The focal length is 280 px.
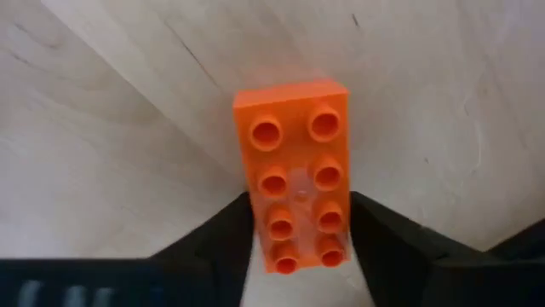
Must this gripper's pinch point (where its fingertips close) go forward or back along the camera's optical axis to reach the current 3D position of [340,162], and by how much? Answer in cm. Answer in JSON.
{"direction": "back", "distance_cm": 2.5}

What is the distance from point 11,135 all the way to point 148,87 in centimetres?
5.2

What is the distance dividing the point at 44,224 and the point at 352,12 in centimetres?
14.1

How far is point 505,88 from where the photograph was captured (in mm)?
103

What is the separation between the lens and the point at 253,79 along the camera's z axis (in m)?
0.095

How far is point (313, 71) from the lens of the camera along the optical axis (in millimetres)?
95

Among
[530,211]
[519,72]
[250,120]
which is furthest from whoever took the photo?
[530,211]

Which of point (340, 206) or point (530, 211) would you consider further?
point (530, 211)

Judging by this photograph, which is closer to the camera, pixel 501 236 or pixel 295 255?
pixel 295 255

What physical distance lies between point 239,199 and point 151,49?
0.057m

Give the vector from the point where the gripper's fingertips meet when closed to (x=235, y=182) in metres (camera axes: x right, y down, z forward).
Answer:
(-0.026, -0.007, 0.001)

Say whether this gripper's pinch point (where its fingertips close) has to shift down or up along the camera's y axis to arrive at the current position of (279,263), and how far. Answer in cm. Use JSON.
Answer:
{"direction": "down", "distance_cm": 2.0}

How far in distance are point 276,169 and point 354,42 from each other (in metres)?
0.050

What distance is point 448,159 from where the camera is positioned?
4.45 inches

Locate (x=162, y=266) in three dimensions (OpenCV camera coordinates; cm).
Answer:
(-1.5, 1.5, 3.7)

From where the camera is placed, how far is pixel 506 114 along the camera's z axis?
0.351 feet

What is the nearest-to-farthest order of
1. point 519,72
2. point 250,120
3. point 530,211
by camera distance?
point 250,120 → point 519,72 → point 530,211

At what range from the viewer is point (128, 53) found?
88mm

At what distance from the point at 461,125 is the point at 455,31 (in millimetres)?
36

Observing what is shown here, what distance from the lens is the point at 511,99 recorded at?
0.105m

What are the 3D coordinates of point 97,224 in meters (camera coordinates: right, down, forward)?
(-0.073, 0.029, 0.113)

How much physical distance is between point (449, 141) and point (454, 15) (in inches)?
1.81

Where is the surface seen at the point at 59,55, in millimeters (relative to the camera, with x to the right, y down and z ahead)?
(-68, -32, 86)

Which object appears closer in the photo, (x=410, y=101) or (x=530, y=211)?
(x=410, y=101)

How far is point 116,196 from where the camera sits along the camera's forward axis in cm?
10.8

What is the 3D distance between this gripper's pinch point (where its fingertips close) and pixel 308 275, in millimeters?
47

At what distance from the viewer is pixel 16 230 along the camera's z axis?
110 millimetres
